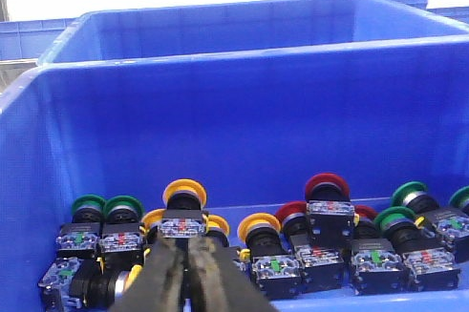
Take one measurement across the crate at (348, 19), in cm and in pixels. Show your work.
Actual size ≈ 42.0 cm
Edge pixels: (57, 39), (428, 14)
Apparent size = sqrt((428 - 57)^2 + (39 - 14)^2) = 372 px
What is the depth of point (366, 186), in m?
0.476
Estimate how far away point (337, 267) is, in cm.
37.0
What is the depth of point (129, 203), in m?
0.443
